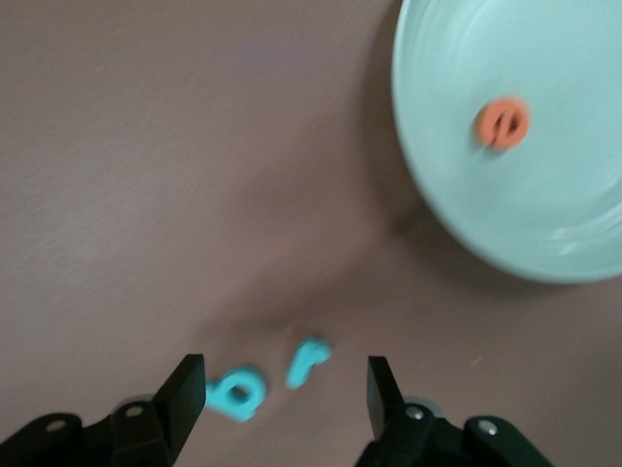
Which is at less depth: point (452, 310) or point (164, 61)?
Point (164, 61).
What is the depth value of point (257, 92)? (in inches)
7.3 inches.
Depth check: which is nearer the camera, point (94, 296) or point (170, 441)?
Point (170, 441).
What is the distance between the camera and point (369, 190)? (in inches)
7.8 inches.
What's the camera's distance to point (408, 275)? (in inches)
8.1 inches.
